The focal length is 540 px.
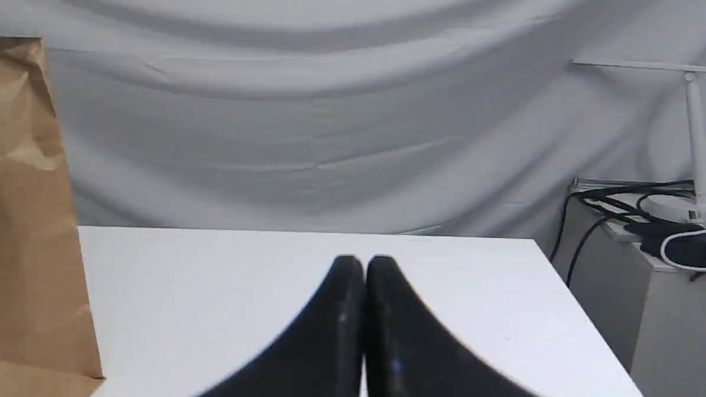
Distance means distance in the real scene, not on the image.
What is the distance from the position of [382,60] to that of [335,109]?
0.480ft

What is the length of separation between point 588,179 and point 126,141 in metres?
1.070

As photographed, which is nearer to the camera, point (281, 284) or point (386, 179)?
point (281, 284)

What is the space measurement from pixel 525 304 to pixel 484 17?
71.0 centimetres

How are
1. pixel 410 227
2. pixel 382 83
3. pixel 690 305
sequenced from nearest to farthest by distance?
pixel 690 305
pixel 382 83
pixel 410 227

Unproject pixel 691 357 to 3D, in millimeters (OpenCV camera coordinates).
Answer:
(633, 296, 1016)

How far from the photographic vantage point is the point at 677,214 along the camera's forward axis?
1062 millimetres

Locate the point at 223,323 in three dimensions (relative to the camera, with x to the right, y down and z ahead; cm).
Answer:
(-12.2, 11.7, 52.1)

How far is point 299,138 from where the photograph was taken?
1188 mm

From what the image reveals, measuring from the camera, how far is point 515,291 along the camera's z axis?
1.946 ft

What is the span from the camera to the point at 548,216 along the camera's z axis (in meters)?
1.359

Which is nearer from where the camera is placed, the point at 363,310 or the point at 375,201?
the point at 363,310

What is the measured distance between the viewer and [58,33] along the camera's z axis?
106.9 centimetres

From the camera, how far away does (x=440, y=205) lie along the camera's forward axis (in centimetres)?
131.8

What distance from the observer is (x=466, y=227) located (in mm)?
1346

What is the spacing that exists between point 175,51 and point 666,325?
1077 millimetres

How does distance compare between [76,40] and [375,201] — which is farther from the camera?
[375,201]

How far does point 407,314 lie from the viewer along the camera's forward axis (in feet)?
0.292

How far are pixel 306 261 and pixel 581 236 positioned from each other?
2.610 feet

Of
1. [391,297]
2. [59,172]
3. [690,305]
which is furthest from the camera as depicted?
[690,305]

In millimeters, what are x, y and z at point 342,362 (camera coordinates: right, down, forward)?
(-1, 22, 74)

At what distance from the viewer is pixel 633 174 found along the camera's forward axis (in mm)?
1304

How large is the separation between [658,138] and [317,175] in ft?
2.683
